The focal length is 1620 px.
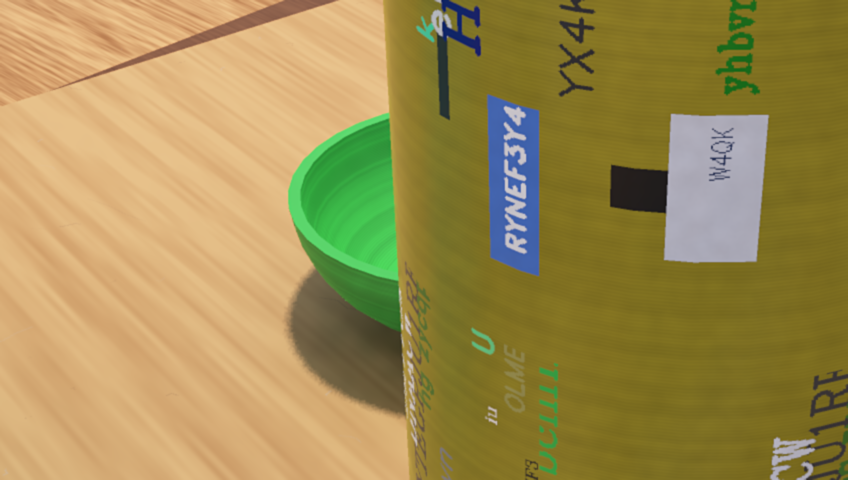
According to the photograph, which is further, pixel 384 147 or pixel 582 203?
pixel 384 147

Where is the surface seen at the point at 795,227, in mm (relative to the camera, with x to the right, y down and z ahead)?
(45, -2, 199)

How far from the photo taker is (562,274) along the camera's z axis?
0.208m

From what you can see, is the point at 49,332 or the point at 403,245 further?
the point at 49,332

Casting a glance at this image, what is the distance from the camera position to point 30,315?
404 millimetres

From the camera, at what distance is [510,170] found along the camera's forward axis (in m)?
0.205

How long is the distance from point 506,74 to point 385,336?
19.8 centimetres

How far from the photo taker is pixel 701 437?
0.706 ft

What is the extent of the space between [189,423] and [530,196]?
0.588ft

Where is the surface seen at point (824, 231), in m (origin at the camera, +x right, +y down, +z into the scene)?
(0.049, -0.001, 0.200)

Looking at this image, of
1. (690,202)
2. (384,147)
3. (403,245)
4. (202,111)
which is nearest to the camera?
(690,202)

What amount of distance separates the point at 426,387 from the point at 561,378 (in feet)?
0.104

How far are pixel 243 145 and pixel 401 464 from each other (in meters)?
0.155

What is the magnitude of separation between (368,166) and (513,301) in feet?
0.676

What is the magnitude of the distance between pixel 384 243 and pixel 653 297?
213 mm

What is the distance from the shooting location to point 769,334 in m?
0.207

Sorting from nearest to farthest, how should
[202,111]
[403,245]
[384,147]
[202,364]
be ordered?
[403,245]
[202,364]
[384,147]
[202,111]

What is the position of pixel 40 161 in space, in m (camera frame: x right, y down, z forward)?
(-0.112, -0.023, 0.473)

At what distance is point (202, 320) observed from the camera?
400 mm

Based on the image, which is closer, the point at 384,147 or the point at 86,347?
the point at 86,347

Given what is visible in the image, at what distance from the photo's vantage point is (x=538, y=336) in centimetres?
21.5

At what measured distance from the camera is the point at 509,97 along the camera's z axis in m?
0.200

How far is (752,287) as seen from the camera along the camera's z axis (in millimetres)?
202
